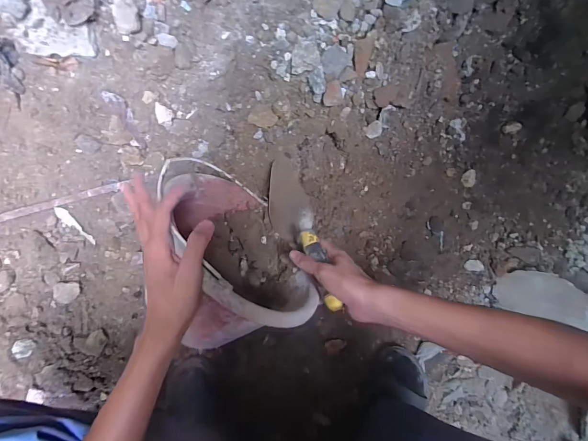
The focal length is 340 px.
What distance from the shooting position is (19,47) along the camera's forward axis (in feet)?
1.62

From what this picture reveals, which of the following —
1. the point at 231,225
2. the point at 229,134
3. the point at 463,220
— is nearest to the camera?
the point at 231,225

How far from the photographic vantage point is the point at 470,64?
0.69 metres

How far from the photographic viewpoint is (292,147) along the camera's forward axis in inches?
24.18

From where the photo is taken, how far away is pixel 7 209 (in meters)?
0.55

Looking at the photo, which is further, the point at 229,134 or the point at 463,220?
the point at 463,220

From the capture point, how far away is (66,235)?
0.57 metres

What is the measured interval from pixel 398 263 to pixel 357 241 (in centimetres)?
9.5

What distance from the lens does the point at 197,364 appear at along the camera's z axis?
0.58 meters

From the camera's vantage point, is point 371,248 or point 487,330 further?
point 371,248

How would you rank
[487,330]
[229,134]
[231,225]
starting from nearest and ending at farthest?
[487,330], [231,225], [229,134]

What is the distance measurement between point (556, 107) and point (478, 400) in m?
0.62

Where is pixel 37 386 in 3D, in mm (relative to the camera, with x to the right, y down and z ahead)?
(-418, 270, 550)

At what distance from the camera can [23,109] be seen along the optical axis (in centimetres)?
50.8

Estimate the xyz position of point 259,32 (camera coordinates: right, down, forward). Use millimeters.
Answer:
(-58, -312, 563)

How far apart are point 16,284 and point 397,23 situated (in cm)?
77.7

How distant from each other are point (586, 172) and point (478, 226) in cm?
25.6

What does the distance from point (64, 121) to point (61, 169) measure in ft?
0.25

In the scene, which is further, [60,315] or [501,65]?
[501,65]

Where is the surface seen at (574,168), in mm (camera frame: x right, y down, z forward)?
(585, -107, 703)

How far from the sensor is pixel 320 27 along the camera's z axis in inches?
23.15

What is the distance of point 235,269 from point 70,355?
1.065 feet

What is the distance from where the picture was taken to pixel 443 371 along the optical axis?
0.64 m
